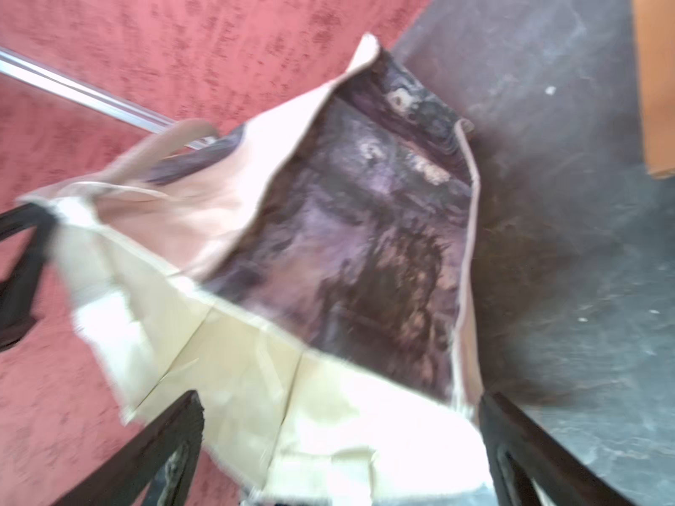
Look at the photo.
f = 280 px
> How far into the scene is the spot at pixel (529, 358), counting from the camera? In mm, please. A rough figure will do. Leave out the unit.
244
> How far would I have to move to get from the spot at pixel (529, 358) to the spot at pixel (538, 110) in a straight line? In mm, please. A rough figure will do. Leave out the unit.
222
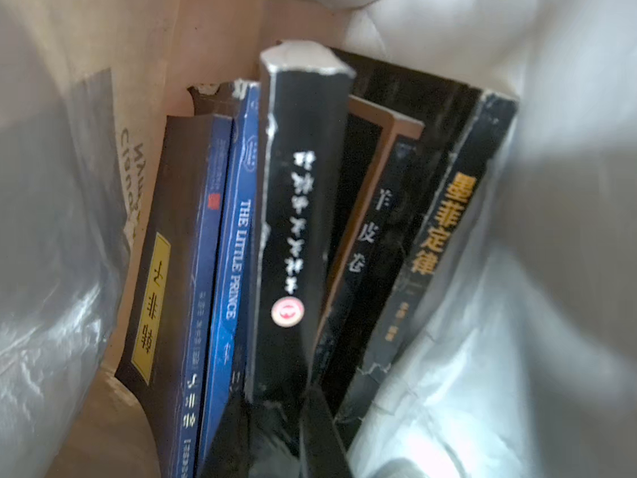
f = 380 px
> How far into the scene is the spot at pixel (305, 246), counting from the camera? In mm, please. A rough figure will do. Leave out the unit.
72
> How far would I have to move to get from the spot at pixel (305, 246) to the spot at pixel (275, 304) in a straight line? In mm, please. A rough figure will do. Leave out the unit.
13
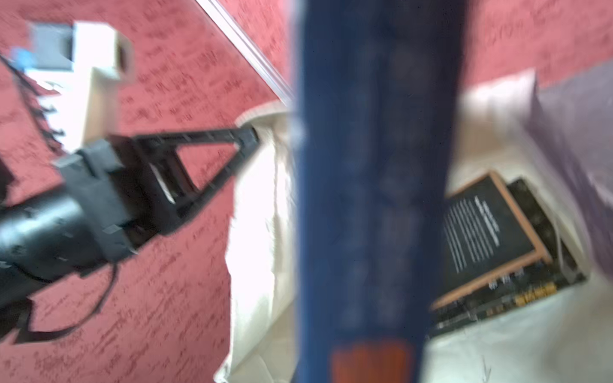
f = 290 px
> How far into the scene is the spot at pixel (606, 104), counting from the camera? In mm, please. A rough figure will do. Leave out the unit.
352
> How far would I have to move to get from the spot at pixel (213, 114) to the spot at pixel (444, 303) in a straight line? In mm, please. A rough figure will do. Leave out the unit.
655
